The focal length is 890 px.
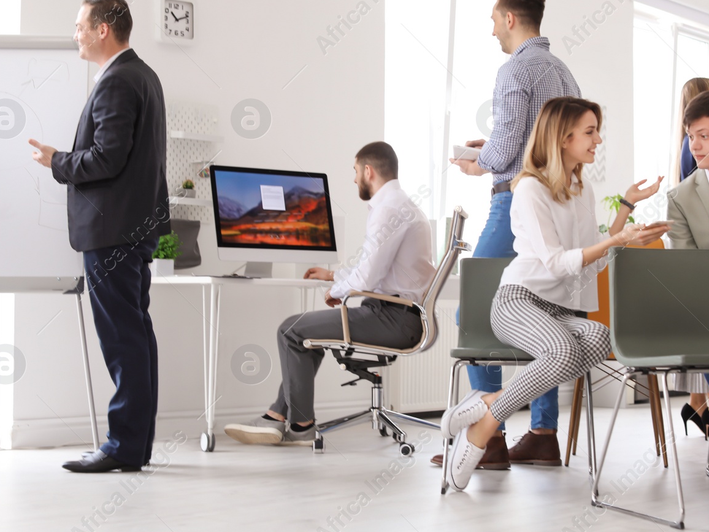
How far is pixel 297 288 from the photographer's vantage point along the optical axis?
4.63 metres

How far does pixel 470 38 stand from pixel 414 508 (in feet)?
12.7

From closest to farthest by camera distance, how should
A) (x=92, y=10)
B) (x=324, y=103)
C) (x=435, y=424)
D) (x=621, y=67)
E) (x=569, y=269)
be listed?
(x=569, y=269)
(x=92, y=10)
(x=435, y=424)
(x=324, y=103)
(x=621, y=67)

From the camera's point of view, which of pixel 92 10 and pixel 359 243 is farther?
pixel 359 243

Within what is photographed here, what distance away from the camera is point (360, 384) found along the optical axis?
488 cm

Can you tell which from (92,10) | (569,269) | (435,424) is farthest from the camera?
(435,424)

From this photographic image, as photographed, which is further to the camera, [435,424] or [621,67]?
[621,67]

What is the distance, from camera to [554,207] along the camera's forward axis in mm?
2749

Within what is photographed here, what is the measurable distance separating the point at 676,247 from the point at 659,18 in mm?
4811

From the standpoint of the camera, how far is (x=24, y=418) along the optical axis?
376 cm

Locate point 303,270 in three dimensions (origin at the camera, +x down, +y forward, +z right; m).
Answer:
(0.02, 4.49, -0.25)

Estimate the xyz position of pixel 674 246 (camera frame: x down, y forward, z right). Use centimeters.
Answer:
(-6, 285, 103)

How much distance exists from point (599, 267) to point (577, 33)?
3.79 m

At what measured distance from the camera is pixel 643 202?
679cm

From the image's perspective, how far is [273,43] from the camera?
14.9 feet

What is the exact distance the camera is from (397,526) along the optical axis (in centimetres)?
233

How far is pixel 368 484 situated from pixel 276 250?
1345 mm

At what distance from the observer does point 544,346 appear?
259 cm

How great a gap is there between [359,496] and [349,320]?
92cm

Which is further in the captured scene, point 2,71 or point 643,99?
point 643,99

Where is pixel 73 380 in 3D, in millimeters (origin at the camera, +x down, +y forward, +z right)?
(492, 3892, -1215)

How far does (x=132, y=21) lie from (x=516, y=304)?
1.82 m

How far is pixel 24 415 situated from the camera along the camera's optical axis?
3764 millimetres
